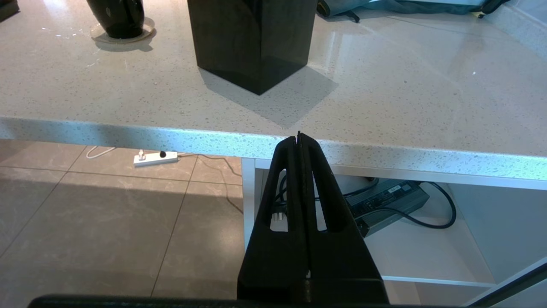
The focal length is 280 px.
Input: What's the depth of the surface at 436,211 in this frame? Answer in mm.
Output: It's 738 millimetres away.
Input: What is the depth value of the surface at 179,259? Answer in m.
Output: About 1.030 metres from the camera.
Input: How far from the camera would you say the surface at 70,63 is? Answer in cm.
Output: Looks like 42.8 centimetres.
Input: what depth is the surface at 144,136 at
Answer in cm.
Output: Somewhere near 33.8 centimetres.
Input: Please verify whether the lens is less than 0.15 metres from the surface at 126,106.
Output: no
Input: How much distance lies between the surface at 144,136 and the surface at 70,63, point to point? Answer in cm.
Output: It's about 22.1 centimetres.
